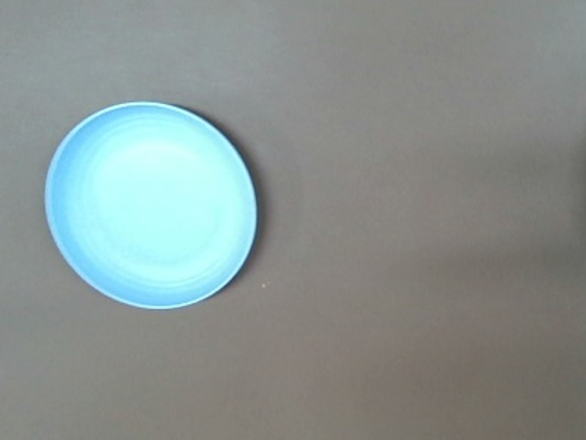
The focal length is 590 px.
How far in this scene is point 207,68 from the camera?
57.2cm

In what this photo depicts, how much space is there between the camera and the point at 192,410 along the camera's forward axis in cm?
64.2

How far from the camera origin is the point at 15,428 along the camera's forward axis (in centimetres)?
66.9

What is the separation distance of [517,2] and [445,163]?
0.16 meters

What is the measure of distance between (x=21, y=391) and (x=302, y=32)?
48.2 cm

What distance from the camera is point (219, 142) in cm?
56.6

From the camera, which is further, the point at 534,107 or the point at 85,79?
the point at 85,79

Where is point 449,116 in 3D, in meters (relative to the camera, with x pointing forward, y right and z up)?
(0.555, 0.150, 0.099)

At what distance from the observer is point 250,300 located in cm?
61.1

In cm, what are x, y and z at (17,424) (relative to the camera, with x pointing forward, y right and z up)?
(66.7, -30.4, -22.7)

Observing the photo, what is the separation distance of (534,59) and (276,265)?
319 millimetres

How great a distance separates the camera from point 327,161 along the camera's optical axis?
0.58m

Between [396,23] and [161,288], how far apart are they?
1.125 feet

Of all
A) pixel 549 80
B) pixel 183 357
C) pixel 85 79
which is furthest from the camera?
pixel 183 357

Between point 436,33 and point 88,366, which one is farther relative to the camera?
point 88,366

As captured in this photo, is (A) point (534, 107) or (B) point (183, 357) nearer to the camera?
(A) point (534, 107)

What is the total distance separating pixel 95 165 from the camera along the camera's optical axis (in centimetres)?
59.2

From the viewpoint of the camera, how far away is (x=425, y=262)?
1.915ft

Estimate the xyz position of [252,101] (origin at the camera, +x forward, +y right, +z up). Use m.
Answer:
(0.573, -0.037, 0.111)

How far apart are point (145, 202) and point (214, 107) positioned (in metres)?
0.12

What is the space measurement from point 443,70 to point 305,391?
35.9 cm

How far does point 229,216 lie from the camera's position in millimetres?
584

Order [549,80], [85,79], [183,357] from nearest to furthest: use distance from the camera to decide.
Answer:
[549,80], [85,79], [183,357]
